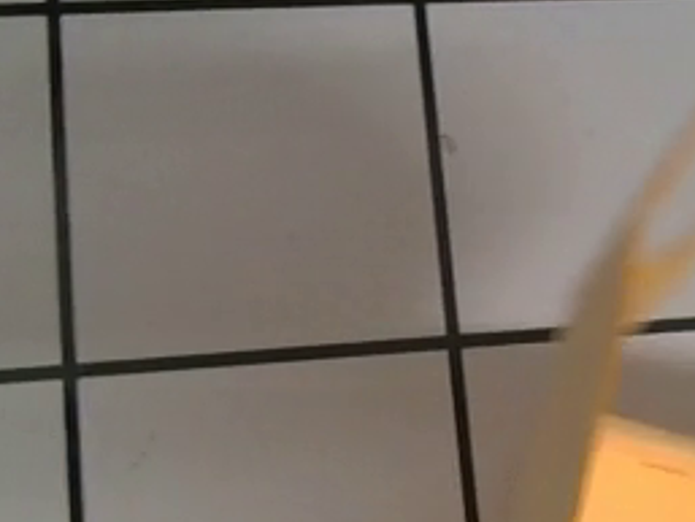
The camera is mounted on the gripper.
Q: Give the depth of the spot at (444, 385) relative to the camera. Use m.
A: about 0.284 m
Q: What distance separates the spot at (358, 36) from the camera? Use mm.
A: about 311 mm
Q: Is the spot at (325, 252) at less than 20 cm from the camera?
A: no
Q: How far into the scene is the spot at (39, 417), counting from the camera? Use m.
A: about 0.280 m
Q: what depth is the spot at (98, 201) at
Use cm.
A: about 29.6 cm
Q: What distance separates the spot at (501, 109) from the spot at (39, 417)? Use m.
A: about 0.149 m
